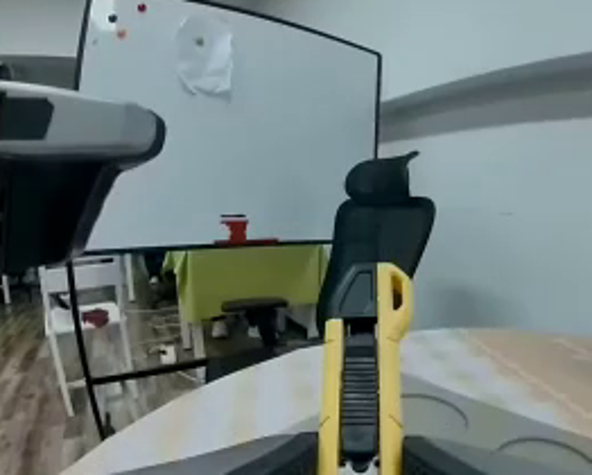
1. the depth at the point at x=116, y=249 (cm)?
approx. 111.3 cm
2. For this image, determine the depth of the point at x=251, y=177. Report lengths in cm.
approx. 130.4 cm
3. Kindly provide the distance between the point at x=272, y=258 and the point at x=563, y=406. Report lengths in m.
approx. 1.762 m
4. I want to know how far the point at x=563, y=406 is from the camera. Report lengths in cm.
approx. 28.8 cm
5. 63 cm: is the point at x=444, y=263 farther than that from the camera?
yep
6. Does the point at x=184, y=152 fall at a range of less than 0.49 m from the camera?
nope
